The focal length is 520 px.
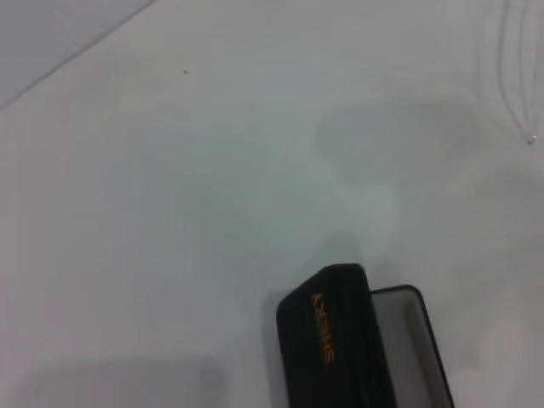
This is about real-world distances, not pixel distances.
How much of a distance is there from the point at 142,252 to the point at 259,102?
130mm

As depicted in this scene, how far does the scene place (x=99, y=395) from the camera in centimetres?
28.3

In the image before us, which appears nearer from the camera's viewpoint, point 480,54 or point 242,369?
point 242,369

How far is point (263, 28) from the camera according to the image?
15.24 inches

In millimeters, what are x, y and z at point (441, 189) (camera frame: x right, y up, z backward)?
(109, 11, -324)

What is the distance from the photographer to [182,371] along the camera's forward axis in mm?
286

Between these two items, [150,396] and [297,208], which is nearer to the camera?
[150,396]

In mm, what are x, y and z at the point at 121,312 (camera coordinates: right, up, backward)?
(-84, -62, -302)

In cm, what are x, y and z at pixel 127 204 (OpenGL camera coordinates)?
(-8.9, 0.1, -33.2)

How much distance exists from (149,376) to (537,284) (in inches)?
8.81

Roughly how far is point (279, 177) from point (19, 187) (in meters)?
0.170

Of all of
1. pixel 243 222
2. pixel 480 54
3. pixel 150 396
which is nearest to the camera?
pixel 150 396

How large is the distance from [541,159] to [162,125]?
0.809 feet

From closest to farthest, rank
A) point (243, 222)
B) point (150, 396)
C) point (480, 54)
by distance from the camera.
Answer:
point (150, 396), point (243, 222), point (480, 54)

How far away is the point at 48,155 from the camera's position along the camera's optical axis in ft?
1.149

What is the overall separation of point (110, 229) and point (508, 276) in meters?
0.239

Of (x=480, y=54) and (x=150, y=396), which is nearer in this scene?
(x=150, y=396)

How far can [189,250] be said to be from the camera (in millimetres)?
316

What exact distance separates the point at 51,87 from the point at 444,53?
281 millimetres

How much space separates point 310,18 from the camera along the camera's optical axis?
15.33 inches

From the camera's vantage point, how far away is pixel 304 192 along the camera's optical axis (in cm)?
32.9

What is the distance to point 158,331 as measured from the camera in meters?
0.297

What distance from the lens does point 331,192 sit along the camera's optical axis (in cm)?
32.8
